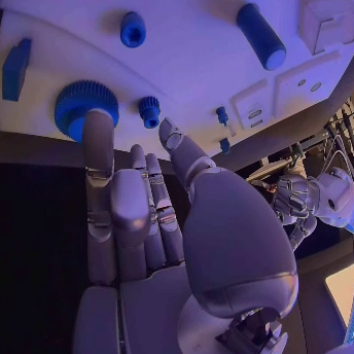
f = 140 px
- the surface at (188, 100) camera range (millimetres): 146
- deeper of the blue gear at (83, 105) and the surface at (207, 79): surface at (207, 79)
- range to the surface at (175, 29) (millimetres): 70
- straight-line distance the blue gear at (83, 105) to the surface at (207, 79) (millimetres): 111
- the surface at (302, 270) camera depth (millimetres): 1672
